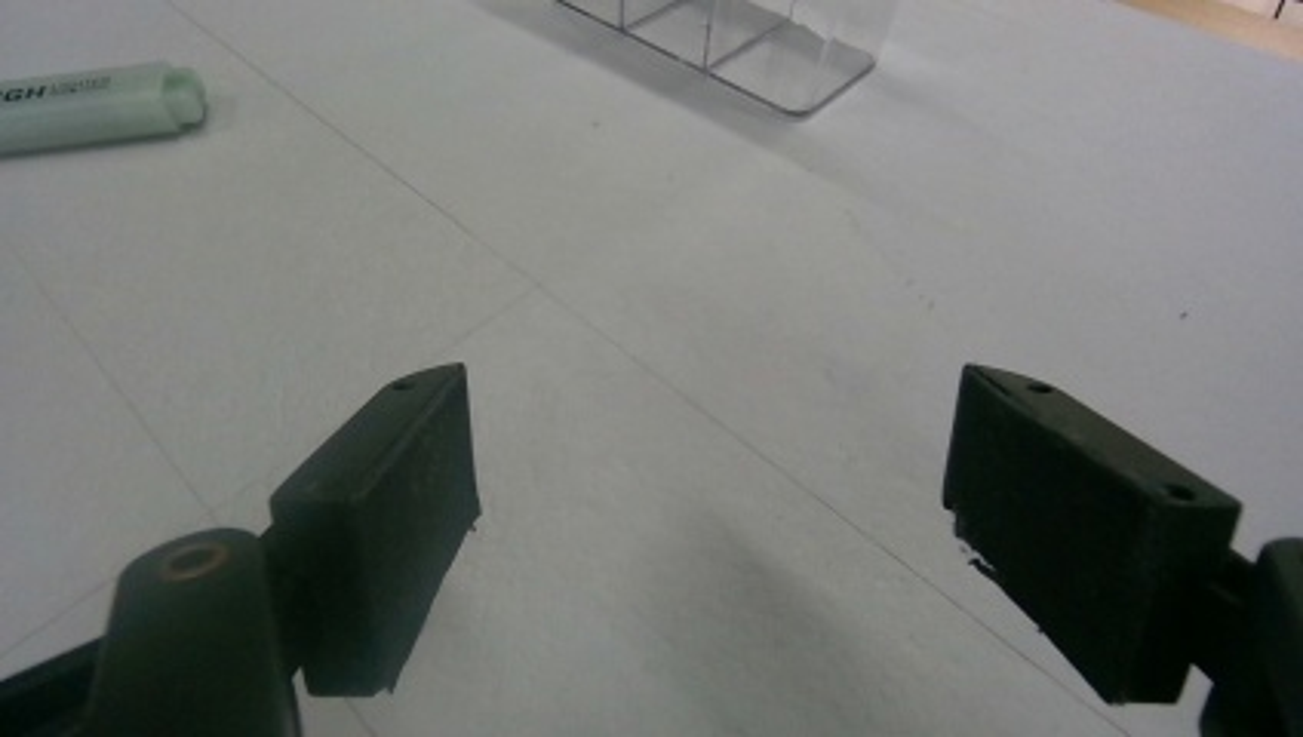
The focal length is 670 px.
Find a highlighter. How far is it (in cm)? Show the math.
Pixel: (93, 105)
Edge pixels: (97, 72), (105, 142)
Size in the image = √((105 − 97)² + (142 − 72)²) = 70 px
Actual size ≈ 2.1 cm
Distance from the camera = focal length × actual size / size in the image = 670 × 2.1 / 70 = 20.1 cm
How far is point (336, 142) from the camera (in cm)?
22.0
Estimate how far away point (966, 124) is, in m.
0.242
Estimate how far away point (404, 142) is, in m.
0.222
